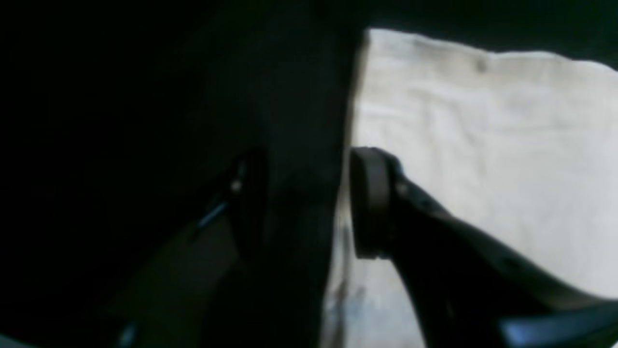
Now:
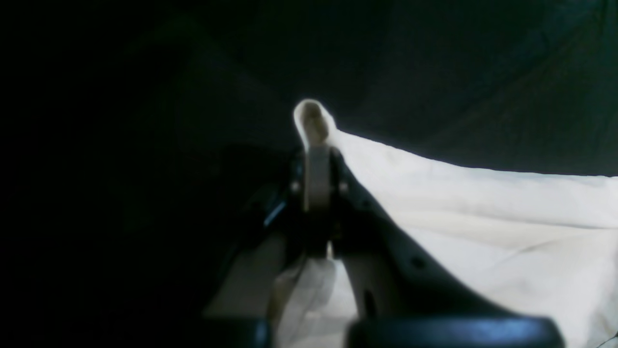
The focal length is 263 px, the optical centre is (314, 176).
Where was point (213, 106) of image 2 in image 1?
[295, 63]
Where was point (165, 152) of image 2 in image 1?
[249, 112]
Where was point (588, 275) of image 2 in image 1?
out of view
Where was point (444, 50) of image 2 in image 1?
out of view
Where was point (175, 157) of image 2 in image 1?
[259, 117]
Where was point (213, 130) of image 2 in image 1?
[295, 89]
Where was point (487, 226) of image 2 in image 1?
out of view
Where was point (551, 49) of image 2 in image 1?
out of view
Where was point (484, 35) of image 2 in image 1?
out of view
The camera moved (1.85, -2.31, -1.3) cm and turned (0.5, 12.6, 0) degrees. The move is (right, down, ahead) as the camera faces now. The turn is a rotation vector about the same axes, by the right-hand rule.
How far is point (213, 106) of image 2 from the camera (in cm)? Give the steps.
Match in image 1: (295, 63)
Lens distortion: small
With the camera's turn undone = (295, 63) rotated by (-0.5, -12.6, 0) degrees = (235, 61)
Parallax in y = 61 - 106 = -45 px
Pixels from centre = 61 - 176 = -115 px
Depth = (focal length × move down - pixels from centre × move ahead) / parallax = (263 × (-2.31) - (-115) × (-1.3)) / (-45) = (-607.53 - 149.5) / (-45) = -757.03 / (-45) = 16.8 cm
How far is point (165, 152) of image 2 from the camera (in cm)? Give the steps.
Match in image 1: (249, 112)
Lens distortion: small
With the camera's turn undone = (249, 112) rotated by (-0.5, -12.6, 0) degrees = (183, 109)
Parallax in y = 109 - 152 = -43 px
Pixels from centre = 109 - 176 = -67 px
Depth = (focal length × move down - pixels from centre × move ahead) / parallax = (263 × (-2.31) - (-67) × (-1.3)) / (-43) = (-607.53 - 87.1) / (-43) = -694.63 / (-43) = 16.2 cm
